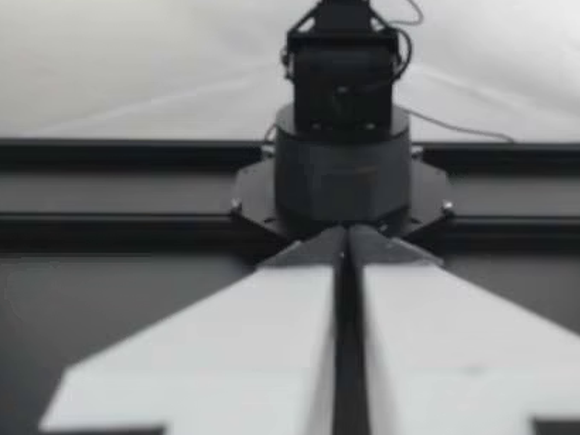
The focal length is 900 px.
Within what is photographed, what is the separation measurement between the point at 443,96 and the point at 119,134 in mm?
365

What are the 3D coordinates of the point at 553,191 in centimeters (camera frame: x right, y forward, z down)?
(25.6, 86.1, -2.5)

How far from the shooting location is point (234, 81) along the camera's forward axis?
101.5 cm

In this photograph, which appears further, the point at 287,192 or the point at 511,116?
the point at 511,116

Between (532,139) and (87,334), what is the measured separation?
1.721 ft

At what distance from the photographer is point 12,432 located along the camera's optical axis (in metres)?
0.589

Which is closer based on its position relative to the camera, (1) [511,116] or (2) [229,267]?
(2) [229,267]

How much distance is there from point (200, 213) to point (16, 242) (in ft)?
0.528

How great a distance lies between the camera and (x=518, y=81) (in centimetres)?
96.8

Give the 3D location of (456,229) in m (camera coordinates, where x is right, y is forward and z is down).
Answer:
(0.145, 0.783, 0.011)

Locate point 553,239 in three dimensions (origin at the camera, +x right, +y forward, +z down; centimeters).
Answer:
(23.1, 77.8, 1.9)

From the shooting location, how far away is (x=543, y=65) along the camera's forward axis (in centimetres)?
94.8

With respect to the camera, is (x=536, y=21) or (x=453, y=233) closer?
(x=453, y=233)

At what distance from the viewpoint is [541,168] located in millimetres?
906

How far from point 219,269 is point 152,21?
13.65 inches

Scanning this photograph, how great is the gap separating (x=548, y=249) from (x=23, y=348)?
0.429m

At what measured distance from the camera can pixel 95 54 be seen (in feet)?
3.244

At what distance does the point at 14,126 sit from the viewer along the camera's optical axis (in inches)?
40.07

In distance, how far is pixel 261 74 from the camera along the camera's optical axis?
1014mm

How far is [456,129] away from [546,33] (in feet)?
0.463

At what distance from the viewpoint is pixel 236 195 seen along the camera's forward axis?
0.816m
